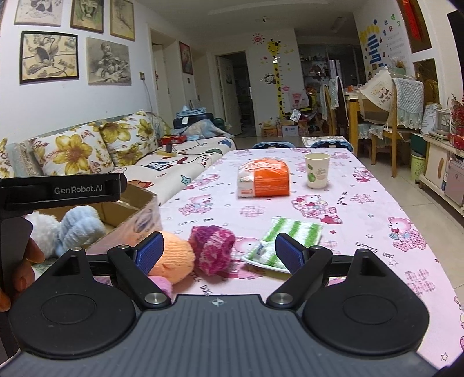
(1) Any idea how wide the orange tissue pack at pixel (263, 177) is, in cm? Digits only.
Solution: 10.8
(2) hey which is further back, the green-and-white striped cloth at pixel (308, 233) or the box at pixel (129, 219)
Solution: green-and-white striped cloth
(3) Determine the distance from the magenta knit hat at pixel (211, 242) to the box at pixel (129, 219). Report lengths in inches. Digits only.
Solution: 3.8
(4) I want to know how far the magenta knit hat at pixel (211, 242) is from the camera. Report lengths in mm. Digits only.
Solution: 234
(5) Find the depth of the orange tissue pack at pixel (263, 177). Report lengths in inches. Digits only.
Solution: 17.1
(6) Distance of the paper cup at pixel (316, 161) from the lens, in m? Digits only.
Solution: 0.423
